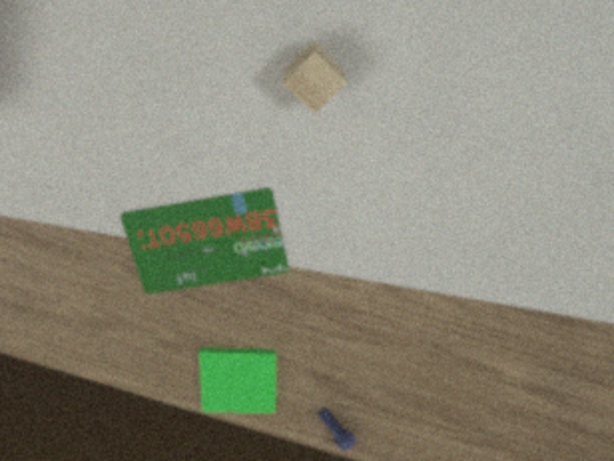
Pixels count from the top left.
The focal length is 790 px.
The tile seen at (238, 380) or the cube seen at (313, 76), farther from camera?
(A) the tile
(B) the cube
A
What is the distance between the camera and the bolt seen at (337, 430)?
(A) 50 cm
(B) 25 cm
A
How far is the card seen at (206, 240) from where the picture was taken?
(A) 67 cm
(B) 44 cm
B
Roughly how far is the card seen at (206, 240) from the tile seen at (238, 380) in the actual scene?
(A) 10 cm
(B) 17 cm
A
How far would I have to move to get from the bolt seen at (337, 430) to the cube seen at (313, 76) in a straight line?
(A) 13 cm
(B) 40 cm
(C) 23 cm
C
